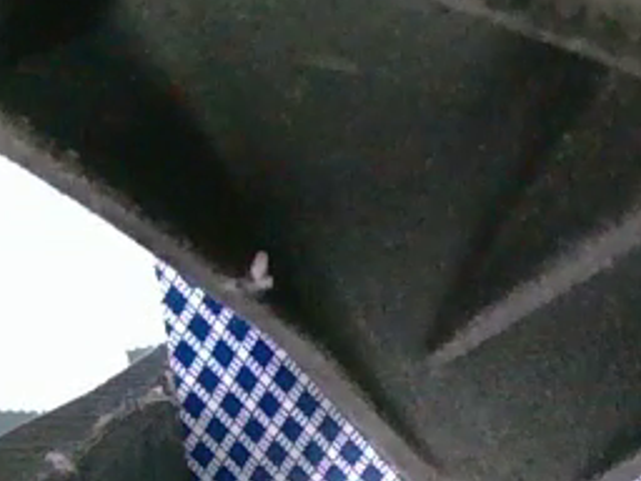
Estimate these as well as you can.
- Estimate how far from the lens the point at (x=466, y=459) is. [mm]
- 77 mm
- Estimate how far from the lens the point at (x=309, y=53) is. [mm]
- 62 mm
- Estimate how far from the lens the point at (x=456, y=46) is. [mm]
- 60 mm
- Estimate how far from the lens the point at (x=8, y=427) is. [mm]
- 382 mm
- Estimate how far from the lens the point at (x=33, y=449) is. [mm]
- 101 mm
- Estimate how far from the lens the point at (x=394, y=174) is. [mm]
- 67 mm
